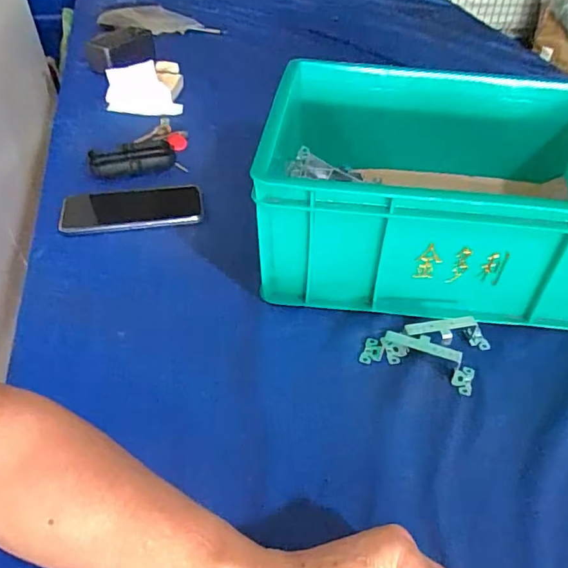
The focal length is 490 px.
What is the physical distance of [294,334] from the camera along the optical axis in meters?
0.489

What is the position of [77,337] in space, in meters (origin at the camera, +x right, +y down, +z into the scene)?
(-0.212, 0.057, 0.522)

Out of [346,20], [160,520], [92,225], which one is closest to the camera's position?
[160,520]

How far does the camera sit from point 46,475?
0.308m

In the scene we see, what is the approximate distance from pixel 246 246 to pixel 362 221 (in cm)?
17.8

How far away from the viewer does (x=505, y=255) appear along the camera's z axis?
434mm

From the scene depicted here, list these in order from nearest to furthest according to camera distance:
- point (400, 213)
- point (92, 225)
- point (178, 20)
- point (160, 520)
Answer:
point (160, 520), point (400, 213), point (92, 225), point (178, 20)

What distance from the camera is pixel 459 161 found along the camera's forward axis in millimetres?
678

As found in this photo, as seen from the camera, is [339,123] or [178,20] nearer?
[339,123]

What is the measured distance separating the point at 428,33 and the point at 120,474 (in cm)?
133.6

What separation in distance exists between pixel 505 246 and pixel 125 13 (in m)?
1.050

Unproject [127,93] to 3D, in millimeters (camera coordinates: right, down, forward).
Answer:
(-257, -313, 861)

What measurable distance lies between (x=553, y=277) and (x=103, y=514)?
0.417m

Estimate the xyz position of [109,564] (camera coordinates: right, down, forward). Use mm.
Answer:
(-105, 170, 292)

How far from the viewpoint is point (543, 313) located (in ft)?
1.548

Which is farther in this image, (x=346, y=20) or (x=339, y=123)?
(x=346, y=20)

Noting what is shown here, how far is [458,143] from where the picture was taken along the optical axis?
0.655 m

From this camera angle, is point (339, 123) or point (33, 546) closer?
point (33, 546)

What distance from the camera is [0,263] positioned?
1161mm

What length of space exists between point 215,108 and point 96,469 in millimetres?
704

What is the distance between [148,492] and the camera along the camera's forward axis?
307 mm

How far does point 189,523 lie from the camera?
0.289m

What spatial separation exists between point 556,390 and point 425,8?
49.03 inches
